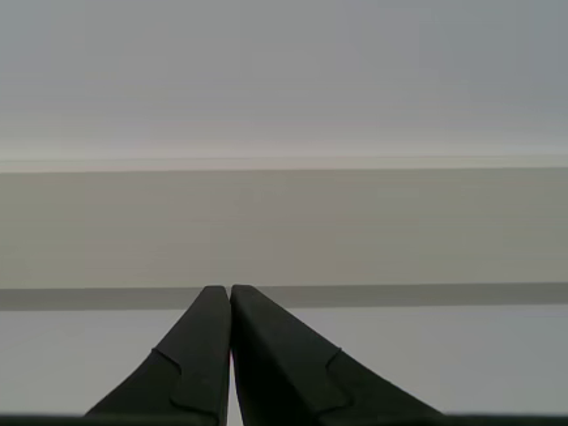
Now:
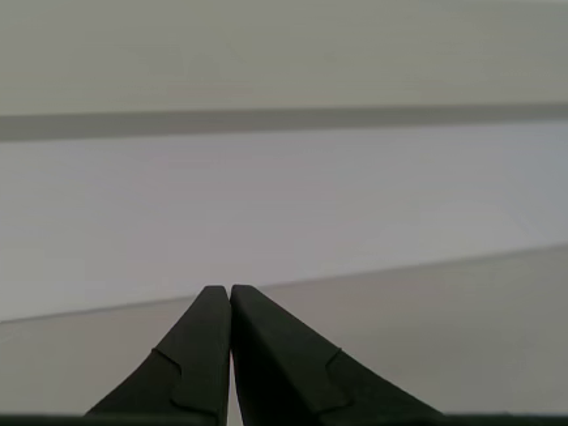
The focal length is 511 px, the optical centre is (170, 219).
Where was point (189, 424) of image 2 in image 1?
on the gripper
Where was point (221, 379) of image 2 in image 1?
on the gripper
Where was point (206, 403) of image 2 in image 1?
on the gripper
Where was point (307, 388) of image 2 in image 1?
on the gripper
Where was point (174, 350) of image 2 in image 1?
on the gripper
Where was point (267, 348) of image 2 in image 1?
on the gripper
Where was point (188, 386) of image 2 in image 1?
on the gripper
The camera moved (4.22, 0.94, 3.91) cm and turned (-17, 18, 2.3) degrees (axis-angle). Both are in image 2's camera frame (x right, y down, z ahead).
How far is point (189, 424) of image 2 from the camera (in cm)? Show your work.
Same point in image 1: it moves with the camera, so can't triangulate
Depth by eye ≈ 3.4 cm
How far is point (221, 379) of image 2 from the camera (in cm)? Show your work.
Same point in image 1: it moves with the camera, so can't triangulate
Depth by eye ≈ 6.4 cm
